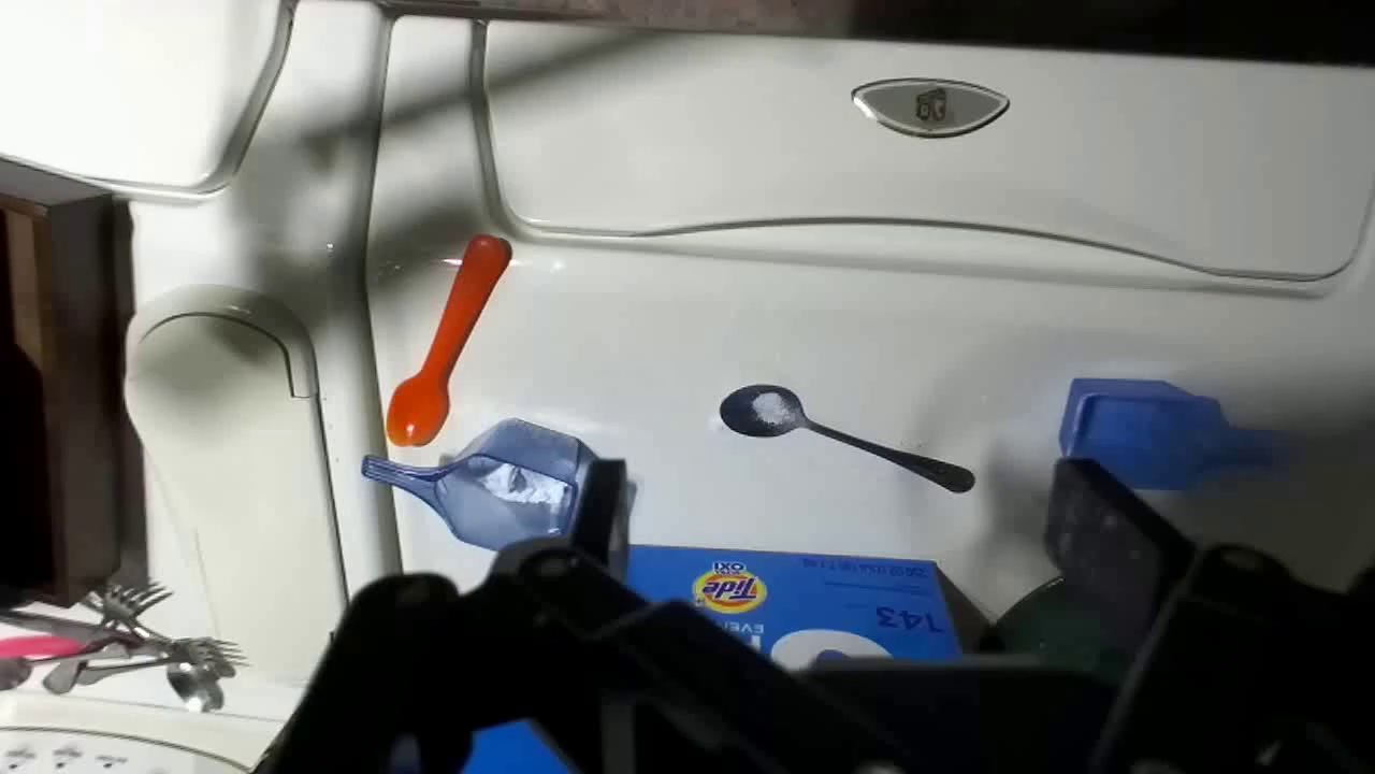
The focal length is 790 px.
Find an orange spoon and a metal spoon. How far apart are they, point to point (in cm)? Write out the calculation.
Orange spoon: pixel (447, 343), depth: about 51.0 cm
Metal spoon: pixel (766, 411), depth: about 51.6 cm
Gap across the image: about 21.2 cm
Depth gap = 51.6 - 51.0 = 0.6 cm
Straight-line distance = sqrt(gap across the image^2 + depth gap^2) = sqrt(21.2^2 + 0.6^2) = 21.2 cm
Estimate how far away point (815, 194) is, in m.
0.48
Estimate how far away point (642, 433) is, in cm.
52.9
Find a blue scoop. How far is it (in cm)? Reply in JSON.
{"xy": [509, 489], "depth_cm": 51.7}
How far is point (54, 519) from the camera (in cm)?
53.1
